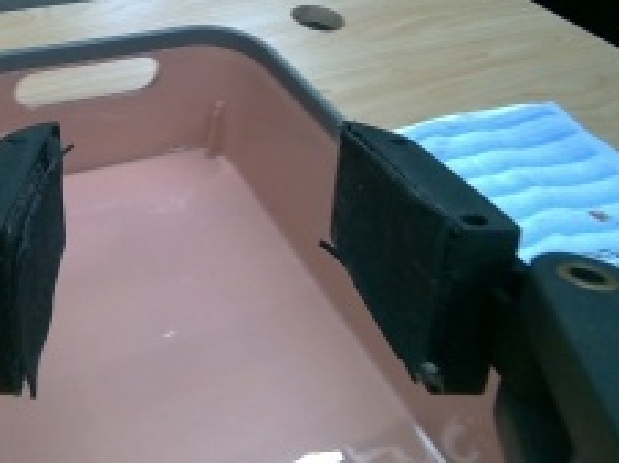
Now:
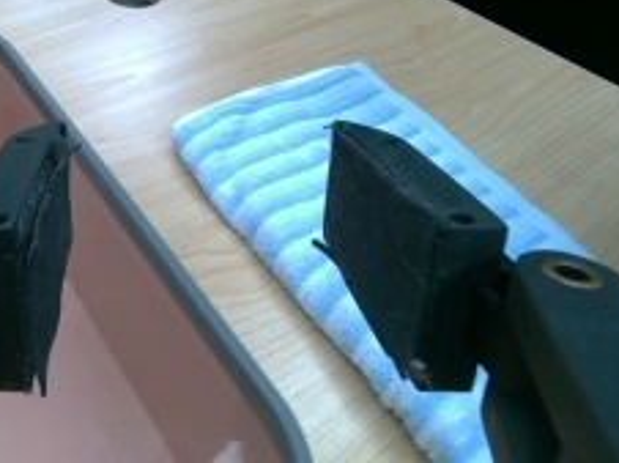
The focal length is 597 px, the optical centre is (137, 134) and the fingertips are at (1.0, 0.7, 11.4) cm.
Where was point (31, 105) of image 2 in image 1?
[295, 104]
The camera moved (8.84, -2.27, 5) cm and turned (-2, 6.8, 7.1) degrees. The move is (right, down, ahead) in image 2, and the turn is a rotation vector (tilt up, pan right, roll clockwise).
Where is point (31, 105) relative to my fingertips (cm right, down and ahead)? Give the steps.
Same point in image 1: (295, 104)
Lens distortion: small
With the camera's turn undone = (295, 104) rotated by (2, -6.8, -7.1) degrees = (216, 69)
Disparity in x = 216 − 31 = 185 px
Pixels from centre = 216 − 137 = 79 px
Depth = (focal length × move right − pixels from centre × move ahead) / disparity = (597 × 8.84 − 79 × 5) / 185 = (5277.48 − 395) / 185 = 4882.48 / 185 = 26.4 cm
Right of the camera = (x − centre x) × depth / focal length = (31 − 137) × 26.4 / 597 = -4.7 cm
Down from the camera = (y − centre y) × depth / focal length = (105 − 134) × 26.4 / 597 = -1.3 cm
Offset = (right, down, depth) − fingertips = (-4.7, -1.3, 26.4) − (1.0, 0.7, 11.4) = (-5.7, -2.0, 15.0) cm
Would closing now pinch that exact spot? no
